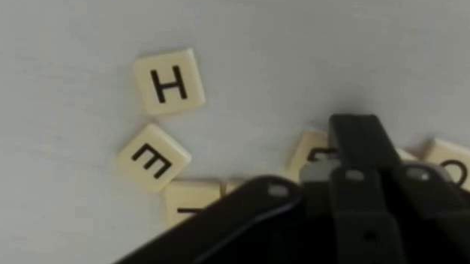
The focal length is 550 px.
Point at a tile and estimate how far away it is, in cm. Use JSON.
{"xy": [167, 71], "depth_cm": 16.6}
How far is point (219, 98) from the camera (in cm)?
17.3
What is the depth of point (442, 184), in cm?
12.5
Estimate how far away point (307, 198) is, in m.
0.127
